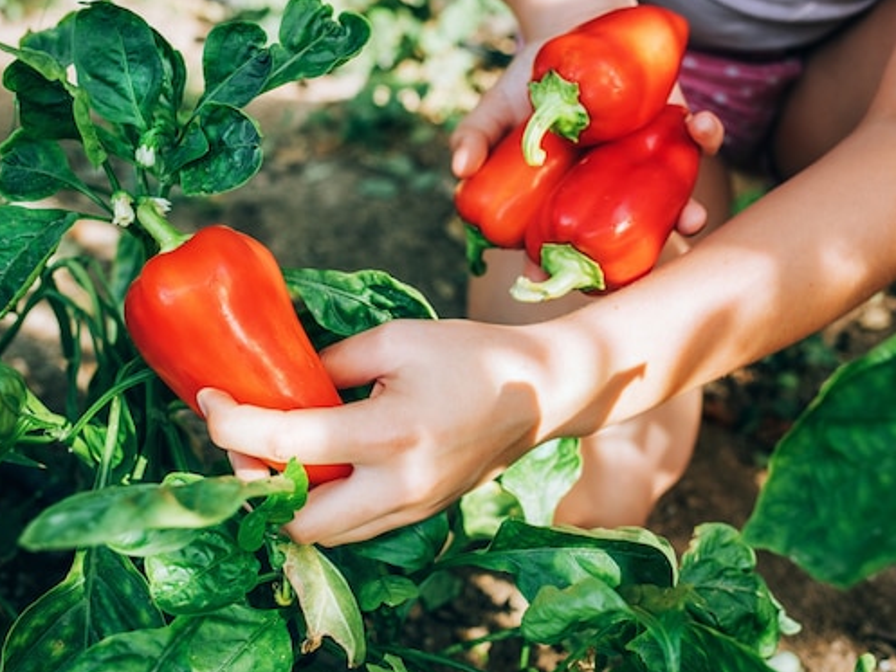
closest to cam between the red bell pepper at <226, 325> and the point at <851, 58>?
The red bell pepper at <226, 325> is in front.
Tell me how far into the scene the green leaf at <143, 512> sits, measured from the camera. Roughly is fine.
600 millimetres or so.
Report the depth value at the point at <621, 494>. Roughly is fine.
1011 millimetres, roughly.
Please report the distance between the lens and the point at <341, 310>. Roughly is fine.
I'd say 782 millimetres.
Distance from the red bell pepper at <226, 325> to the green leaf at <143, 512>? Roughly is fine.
Straight line: 152 millimetres.
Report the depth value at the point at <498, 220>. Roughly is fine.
The point at <498, 220> sits about 925 millimetres away.
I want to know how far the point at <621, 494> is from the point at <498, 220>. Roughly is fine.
Roughly 200 millimetres.
